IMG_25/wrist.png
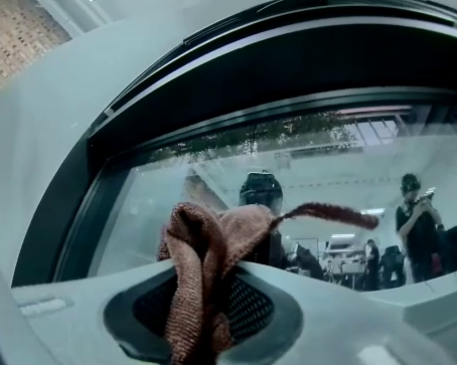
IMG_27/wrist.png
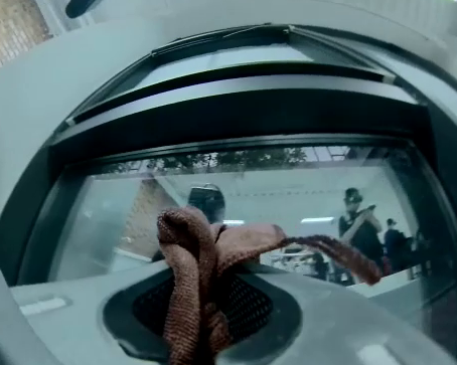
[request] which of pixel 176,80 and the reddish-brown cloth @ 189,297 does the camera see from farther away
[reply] Pixel 176,80 lies farther out.
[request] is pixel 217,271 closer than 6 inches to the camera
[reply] Yes.
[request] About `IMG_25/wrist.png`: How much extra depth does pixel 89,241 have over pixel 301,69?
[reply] The gap is 5.4 inches.
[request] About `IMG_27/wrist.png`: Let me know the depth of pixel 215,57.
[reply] I'd estimate 24.1 inches.
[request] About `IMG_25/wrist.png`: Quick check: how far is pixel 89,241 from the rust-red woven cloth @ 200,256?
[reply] Around 16.3 inches, point to point.
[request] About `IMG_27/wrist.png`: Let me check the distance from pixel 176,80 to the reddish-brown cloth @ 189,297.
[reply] Around 12.5 inches.
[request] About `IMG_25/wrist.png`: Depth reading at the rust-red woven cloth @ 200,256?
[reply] Approximately 3.4 inches.
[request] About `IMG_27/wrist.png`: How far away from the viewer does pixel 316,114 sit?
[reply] It's 8.1 inches away.
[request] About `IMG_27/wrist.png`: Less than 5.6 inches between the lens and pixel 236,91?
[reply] No.
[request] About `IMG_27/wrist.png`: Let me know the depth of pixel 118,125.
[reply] 8.9 inches from the camera.
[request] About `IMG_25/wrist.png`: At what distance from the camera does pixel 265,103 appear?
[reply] 7.7 inches, roughly.
